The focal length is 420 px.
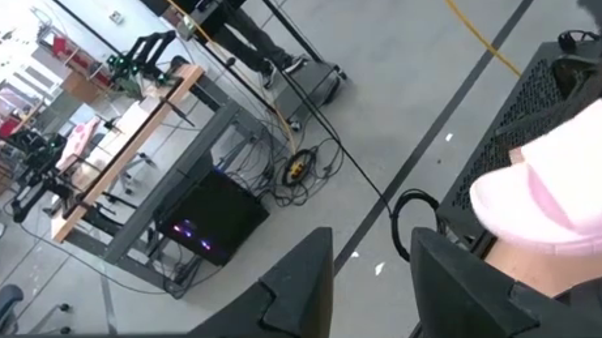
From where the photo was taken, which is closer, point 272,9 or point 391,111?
point 391,111

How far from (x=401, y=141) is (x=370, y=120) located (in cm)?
35.1

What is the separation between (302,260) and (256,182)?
2782mm

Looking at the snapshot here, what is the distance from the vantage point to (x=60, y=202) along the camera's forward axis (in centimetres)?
260.4

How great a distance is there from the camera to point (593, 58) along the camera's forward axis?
2.033ft

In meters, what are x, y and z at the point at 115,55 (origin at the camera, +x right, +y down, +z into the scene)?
(-1.186, -0.732, 2.833)

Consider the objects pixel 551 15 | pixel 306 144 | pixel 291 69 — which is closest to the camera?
pixel 551 15

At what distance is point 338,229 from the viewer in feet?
7.05

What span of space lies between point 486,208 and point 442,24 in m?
2.58

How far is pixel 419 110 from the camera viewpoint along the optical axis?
89.02 inches

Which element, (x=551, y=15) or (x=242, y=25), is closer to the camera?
(x=551, y=15)

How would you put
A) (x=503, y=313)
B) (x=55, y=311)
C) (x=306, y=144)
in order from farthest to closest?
(x=55, y=311) > (x=306, y=144) > (x=503, y=313)

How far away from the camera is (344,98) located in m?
2.87

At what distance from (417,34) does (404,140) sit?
0.92 meters

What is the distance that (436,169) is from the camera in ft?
6.33

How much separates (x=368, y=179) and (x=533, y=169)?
189.6 cm

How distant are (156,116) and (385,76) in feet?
4.61

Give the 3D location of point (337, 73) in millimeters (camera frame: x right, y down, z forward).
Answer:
(258, -656, 2914)

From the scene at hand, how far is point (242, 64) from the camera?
2916mm

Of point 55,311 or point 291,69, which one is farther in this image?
point 55,311

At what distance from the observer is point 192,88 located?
2.68 m

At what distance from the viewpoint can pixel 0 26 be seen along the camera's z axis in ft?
8.73

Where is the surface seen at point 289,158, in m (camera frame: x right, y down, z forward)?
(-0.070, -0.068, 2.804)
